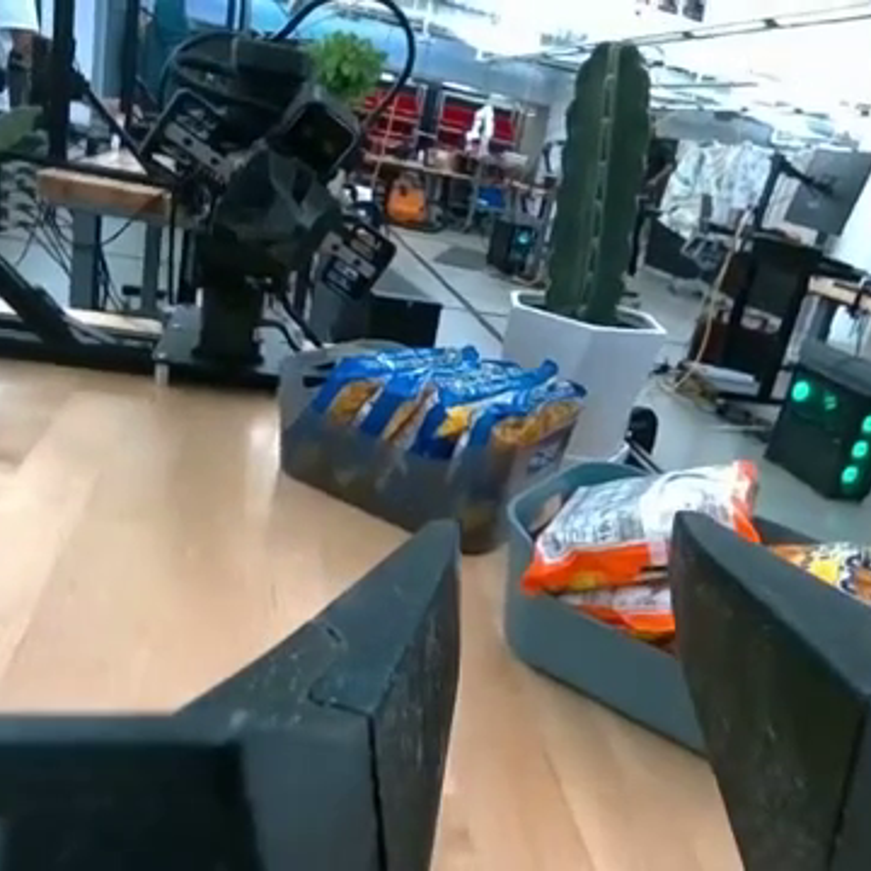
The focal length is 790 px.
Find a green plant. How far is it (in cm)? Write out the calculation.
Pixel: (608, 112)
Edges: (561, 177), (640, 188)
Size in the image = sqrt((640 - 561)**2 + (188 - 177)**2) = 80 px
Actual size ~ 6.5 cm
Distance from the camera = focal length * actual size / size in the image = 790 * 6.5 / 80 = 64.2 cm
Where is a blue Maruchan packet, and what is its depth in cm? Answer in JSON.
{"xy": [361, 373], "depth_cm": 52.6}
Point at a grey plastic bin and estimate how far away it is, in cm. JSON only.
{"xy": [618, 668], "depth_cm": 38.5}
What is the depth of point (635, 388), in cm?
65.4
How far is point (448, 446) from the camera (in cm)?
50.6
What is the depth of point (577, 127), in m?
0.629
